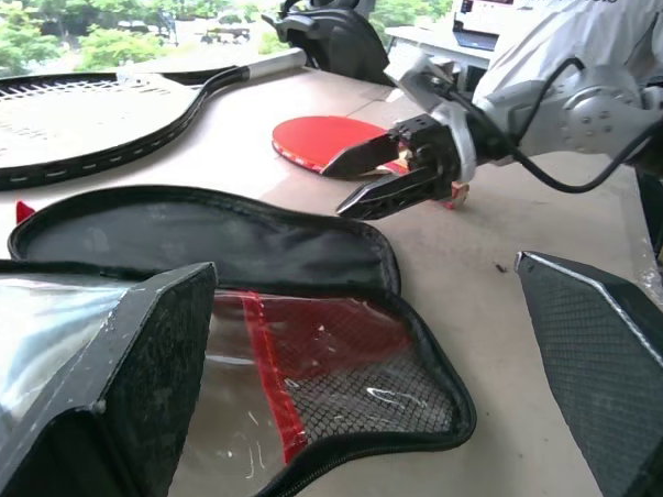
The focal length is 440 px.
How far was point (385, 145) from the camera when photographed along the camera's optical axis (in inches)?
14.73

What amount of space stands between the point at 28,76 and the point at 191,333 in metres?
0.60

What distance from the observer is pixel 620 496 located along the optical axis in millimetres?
65

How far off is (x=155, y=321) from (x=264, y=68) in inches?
27.70

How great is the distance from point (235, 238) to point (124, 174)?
0.506 ft

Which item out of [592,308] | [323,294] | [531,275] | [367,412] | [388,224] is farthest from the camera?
[388,224]

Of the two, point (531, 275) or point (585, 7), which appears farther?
point (585, 7)

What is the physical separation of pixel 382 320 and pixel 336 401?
6.5 centimetres

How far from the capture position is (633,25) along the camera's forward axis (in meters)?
0.90

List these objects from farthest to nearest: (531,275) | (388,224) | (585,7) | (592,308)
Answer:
1. (585,7)
2. (388,224)
3. (531,275)
4. (592,308)

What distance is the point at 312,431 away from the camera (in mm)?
204

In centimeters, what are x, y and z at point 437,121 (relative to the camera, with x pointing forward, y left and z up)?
(32.4, -7.8, 9.4)

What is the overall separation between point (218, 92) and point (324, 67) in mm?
257

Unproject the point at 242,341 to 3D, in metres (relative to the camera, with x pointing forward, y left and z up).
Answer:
(0.235, 0.048, -0.051)

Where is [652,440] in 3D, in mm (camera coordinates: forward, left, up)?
(59, -44, -27)

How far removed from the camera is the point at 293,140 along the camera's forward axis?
0.48 m

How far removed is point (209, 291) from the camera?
0.10 m

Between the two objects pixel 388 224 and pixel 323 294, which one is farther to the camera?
pixel 388 224

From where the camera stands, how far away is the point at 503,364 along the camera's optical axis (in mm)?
262

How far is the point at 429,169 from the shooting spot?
32.6 centimetres

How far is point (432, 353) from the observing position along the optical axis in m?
0.25

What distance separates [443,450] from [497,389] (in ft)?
0.19

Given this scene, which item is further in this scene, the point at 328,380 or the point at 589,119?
the point at 589,119
